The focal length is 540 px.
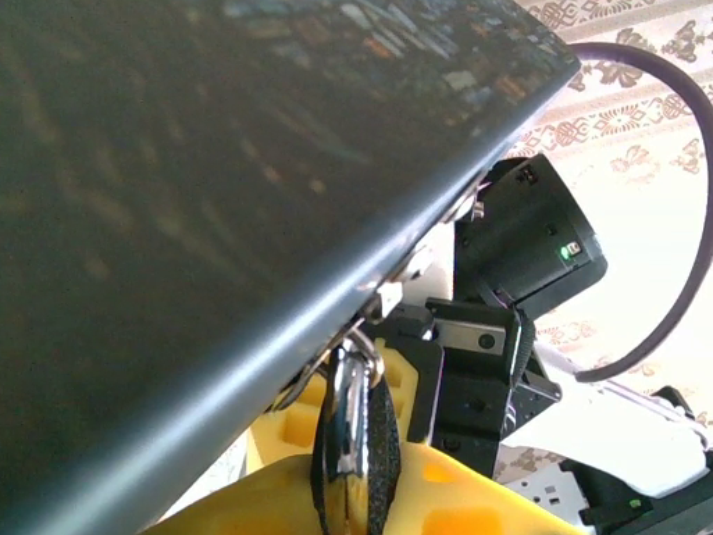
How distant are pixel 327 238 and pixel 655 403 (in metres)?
0.402

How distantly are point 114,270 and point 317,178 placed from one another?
0.026 metres

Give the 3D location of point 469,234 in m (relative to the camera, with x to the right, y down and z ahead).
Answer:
(0.053, -0.016, 0.257)

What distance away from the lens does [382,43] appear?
0.280 feet

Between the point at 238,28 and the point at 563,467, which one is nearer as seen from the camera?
the point at 238,28

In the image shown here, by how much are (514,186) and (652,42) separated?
55.9 cm

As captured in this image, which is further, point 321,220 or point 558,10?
point 558,10

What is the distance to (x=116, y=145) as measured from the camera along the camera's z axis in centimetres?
5.6

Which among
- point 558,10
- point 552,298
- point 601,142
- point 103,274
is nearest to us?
point 103,274

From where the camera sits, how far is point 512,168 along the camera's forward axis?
27.0 centimetres

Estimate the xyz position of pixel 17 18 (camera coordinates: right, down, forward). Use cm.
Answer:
(-3.7, -2.7, 5.9)

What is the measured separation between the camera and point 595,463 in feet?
1.275

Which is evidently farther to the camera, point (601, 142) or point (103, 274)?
point (601, 142)

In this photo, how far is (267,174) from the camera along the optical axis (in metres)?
0.062

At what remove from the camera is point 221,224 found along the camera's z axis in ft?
0.185

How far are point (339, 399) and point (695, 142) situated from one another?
0.786 meters

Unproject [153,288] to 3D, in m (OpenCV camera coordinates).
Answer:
(-0.019, 0.002, 0.050)

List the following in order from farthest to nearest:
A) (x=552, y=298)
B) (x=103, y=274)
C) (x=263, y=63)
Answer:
(x=552, y=298) > (x=263, y=63) > (x=103, y=274)

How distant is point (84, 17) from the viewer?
0.204 ft

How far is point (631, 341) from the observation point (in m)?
0.797

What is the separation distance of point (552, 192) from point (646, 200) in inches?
22.74

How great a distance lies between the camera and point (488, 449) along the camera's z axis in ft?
0.638
